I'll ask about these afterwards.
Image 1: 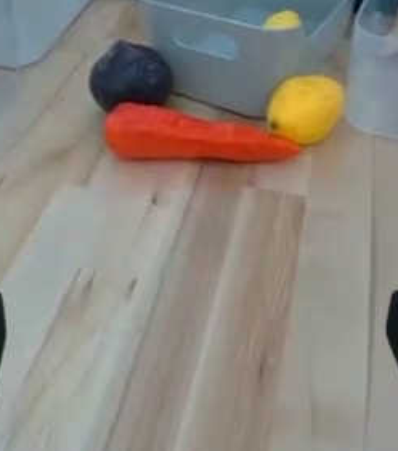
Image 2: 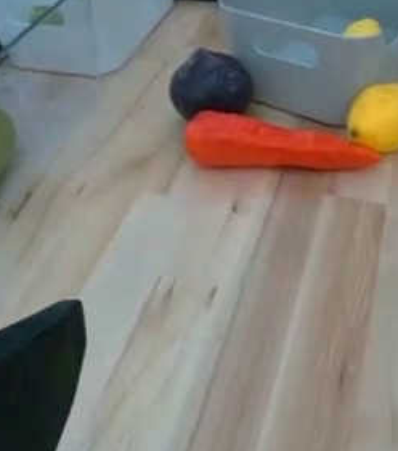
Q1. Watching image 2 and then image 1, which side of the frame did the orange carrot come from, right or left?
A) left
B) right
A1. B

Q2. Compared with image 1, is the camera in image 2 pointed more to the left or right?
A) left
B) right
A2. A

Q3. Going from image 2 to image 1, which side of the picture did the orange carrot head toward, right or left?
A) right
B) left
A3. B

